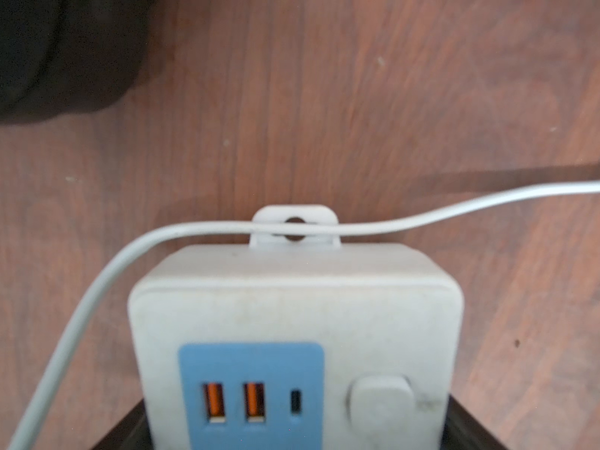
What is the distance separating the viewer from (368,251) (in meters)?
0.070

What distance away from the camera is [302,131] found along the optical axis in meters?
0.073

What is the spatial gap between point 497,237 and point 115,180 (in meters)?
0.122

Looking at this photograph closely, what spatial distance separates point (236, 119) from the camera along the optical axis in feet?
0.236

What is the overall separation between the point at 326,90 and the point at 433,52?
30 millimetres

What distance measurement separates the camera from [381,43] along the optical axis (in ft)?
0.222

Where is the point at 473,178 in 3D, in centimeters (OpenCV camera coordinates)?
(5.4, -1.3, 7.7)

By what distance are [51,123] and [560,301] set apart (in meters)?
0.172

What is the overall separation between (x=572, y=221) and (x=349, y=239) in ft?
0.239

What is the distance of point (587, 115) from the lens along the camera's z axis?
0.073 meters

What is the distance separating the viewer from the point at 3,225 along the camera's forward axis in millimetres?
79

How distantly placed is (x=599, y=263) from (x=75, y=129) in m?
0.171

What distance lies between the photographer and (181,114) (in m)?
0.071

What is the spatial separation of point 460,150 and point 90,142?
108 millimetres

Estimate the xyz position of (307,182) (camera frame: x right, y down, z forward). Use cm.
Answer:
(0.2, -1.2, 7.7)

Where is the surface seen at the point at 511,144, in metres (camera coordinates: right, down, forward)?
(0.063, -0.023, 0.075)

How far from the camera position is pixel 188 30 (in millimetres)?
66

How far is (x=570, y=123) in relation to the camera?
73 millimetres
